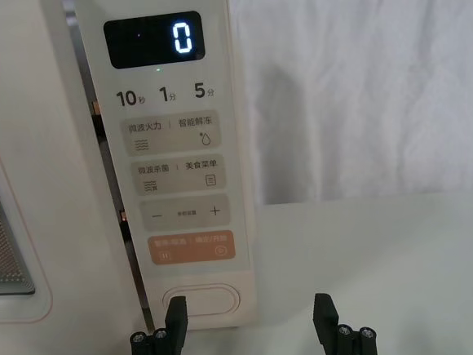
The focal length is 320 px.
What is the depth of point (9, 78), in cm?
14.6
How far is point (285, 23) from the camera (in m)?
0.455
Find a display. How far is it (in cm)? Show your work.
Pixel: (167, 38)
Edges: (108, 45), (202, 34)
Apparent size = sqrt((202 - 108)^2 + (45 - 34)^2) = 95 px
Physical size ≈ 5.2 cm
Depth = focal length * physical size / apparent size = 320 * 5.2 / 95 = 17.5 cm
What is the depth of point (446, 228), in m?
0.378
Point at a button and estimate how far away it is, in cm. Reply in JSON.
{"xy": [211, 299], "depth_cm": 23.8}
